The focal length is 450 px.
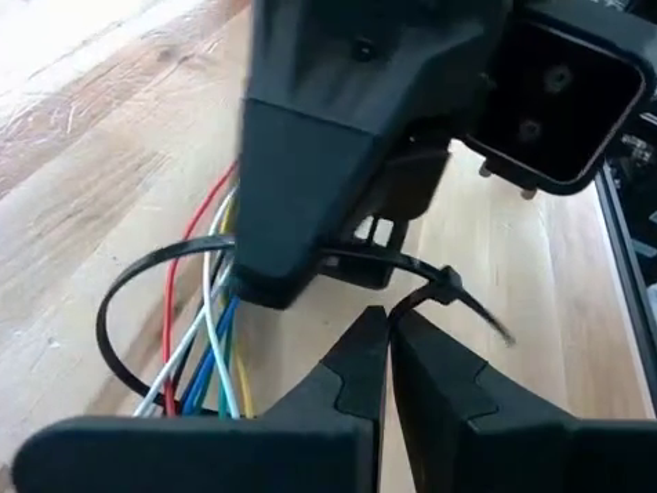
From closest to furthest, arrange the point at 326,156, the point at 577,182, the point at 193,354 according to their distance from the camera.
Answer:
the point at 326,156 < the point at 577,182 < the point at 193,354

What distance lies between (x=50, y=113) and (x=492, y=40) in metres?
0.214

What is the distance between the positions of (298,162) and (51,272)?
0.437 feet

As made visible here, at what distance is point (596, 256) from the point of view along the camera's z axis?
299 millimetres

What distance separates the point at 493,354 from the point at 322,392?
17.8 centimetres

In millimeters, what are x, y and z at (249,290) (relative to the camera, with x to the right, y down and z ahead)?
(-15, 8, 85)

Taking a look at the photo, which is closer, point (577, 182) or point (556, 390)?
point (577, 182)

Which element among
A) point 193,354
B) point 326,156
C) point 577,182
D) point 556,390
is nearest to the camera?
point 326,156

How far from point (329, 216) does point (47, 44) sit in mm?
259

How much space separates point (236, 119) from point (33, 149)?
0.349ft

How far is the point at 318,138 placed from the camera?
0.093 meters

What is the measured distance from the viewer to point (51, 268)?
0.575ft

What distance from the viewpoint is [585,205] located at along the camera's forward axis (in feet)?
1.112

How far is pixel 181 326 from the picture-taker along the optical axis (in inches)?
6.97

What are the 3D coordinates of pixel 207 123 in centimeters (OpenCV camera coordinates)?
(-7.0, -7.1, 26.0)

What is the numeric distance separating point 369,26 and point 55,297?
0.146 m

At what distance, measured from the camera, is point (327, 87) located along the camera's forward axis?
99mm

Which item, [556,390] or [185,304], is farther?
[556,390]

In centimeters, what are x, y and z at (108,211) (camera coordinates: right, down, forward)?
(-9.7, -1.5, 20.0)

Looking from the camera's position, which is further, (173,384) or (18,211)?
(18,211)

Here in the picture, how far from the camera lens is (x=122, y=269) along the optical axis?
18.4 centimetres

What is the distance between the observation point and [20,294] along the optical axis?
16.5cm

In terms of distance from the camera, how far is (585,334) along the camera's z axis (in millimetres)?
246
